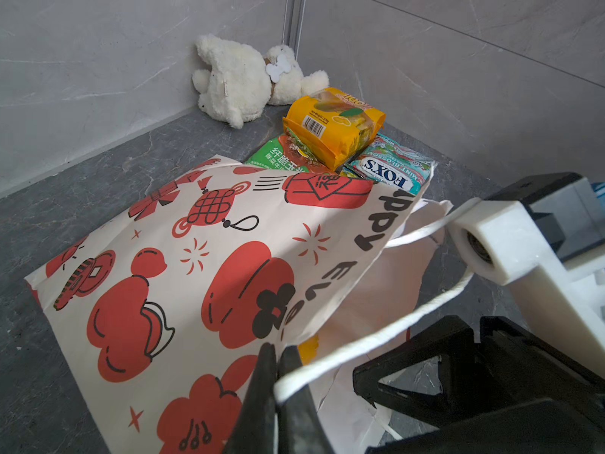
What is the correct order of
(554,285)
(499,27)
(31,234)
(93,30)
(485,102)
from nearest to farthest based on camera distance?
(554,285)
(31,234)
(93,30)
(499,27)
(485,102)

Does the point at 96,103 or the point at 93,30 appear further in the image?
the point at 96,103

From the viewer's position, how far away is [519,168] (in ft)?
1.88

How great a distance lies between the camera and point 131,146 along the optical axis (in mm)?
424

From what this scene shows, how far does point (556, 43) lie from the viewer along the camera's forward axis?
44.7 cm

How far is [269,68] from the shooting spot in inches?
19.27

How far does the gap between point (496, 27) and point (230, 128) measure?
1.684 feet

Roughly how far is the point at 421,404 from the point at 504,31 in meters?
0.59

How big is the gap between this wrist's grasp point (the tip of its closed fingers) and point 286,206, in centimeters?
10.2

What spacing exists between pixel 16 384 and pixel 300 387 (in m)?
0.34

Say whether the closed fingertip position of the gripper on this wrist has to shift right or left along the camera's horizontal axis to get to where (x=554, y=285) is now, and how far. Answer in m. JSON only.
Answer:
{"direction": "right", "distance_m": 0.115}

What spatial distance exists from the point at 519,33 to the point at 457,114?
5.81 inches

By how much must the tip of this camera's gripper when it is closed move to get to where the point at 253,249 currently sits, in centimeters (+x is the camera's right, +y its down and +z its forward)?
(-2.2, -3.3, 6.7)

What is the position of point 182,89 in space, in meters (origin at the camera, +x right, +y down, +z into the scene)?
(-0.252, -0.268, 0.499)

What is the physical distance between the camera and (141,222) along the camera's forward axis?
20.3 cm

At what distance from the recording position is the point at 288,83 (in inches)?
20.58

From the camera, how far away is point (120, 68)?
38.6 cm

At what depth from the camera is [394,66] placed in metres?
0.59

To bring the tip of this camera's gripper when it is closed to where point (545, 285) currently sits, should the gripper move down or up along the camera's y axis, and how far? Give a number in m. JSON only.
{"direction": "up", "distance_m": 0.023}

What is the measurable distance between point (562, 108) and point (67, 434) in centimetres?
81.4

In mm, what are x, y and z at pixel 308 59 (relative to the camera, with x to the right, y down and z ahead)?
(13, -437, 695)

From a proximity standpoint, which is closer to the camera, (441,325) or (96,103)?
(441,325)

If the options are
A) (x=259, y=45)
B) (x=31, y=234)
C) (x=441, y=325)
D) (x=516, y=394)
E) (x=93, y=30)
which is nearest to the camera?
(x=516, y=394)

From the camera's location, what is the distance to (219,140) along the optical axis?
475 mm

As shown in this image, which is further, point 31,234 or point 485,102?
point 485,102

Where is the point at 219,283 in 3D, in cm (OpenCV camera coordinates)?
(-5.3, 3.3, 15.8)

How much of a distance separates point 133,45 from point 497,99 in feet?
2.22
